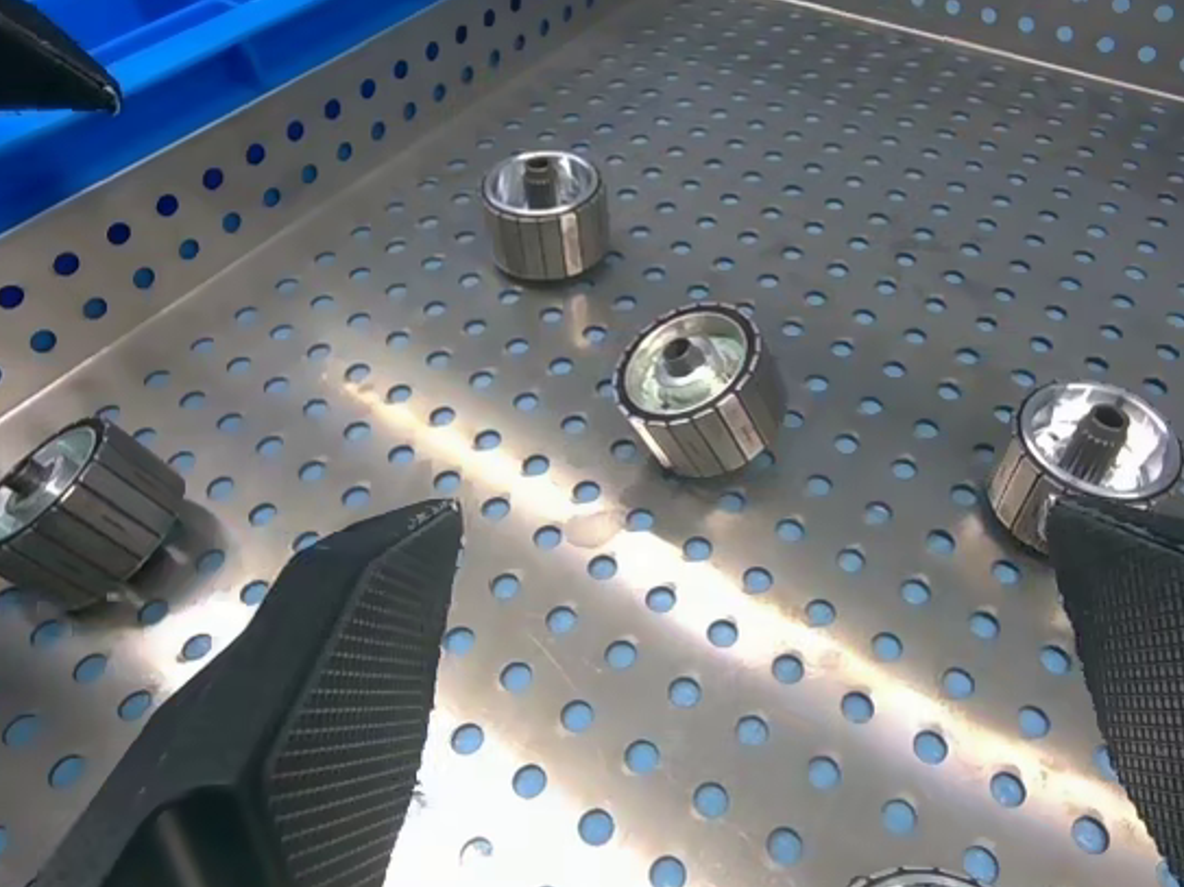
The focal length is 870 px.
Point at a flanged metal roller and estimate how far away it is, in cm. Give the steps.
Position in the image: (701, 393)
Edges: (663, 316), (739, 468)
Span in pixels = sqrt((739 - 663)**2 + (468 - 316)**2) = 170 px
Actual span ~ 4.5 cm
Distance = focal length * actual span / span in pixels = 870 * 4.5 / 170 = 23.0 cm
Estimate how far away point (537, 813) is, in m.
0.173
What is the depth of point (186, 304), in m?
0.281
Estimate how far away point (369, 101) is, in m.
0.316
